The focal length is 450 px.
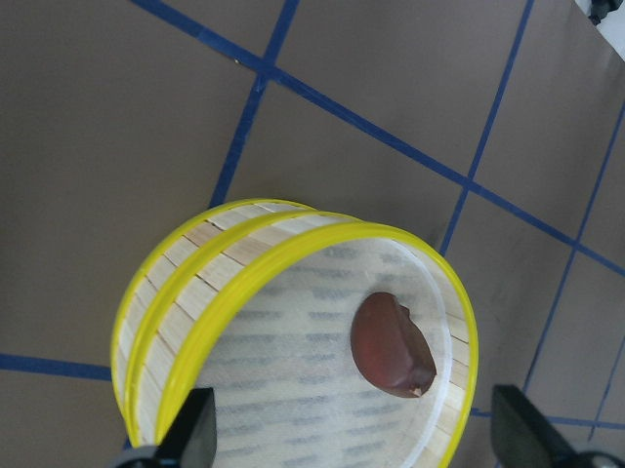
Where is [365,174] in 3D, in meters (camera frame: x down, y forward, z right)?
(-0.051, 0.390, 0.042)

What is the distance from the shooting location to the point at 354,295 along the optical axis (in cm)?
29.4

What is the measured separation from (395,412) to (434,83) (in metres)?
0.284

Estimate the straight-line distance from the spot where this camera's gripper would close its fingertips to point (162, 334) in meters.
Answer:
0.111

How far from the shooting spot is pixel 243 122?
32.4 centimetres

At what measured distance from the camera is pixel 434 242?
45.0cm

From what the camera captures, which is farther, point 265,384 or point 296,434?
point 296,434

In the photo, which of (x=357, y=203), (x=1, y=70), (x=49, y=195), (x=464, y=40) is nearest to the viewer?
(x=1, y=70)

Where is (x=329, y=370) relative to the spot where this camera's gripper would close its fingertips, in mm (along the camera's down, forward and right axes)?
(32, 135, -3)

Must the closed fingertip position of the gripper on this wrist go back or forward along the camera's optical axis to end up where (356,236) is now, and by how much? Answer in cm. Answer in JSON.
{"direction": "forward", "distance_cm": 9.5}

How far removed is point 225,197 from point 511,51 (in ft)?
1.088

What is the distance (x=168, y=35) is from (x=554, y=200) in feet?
1.528

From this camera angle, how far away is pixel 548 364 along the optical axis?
60.7cm

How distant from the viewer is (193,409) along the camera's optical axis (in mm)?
129

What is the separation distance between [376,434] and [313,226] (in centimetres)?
17.7

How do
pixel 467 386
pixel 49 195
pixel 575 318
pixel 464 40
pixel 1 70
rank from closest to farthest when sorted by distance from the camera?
1. pixel 1 70
2. pixel 49 195
3. pixel 467 386
4. pixel 464 40
5. pixel 575 318

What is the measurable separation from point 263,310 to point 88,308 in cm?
12.4

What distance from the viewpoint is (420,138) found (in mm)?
414

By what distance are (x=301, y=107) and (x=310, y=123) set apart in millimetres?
14

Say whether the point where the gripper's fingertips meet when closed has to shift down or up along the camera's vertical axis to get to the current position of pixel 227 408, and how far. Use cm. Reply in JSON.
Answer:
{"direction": "down", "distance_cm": 4.2}

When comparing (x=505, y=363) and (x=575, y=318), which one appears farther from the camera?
(x=575, y=318)

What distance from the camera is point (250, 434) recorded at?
27.0 cm

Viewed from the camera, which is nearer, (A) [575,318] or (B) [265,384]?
(B) [265,384]

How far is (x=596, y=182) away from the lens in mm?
584

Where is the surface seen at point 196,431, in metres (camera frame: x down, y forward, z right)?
(0.055, 0.124, -0.033)

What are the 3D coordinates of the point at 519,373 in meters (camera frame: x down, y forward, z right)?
(0.180, 0.575, 0.258)

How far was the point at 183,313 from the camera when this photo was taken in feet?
0.730
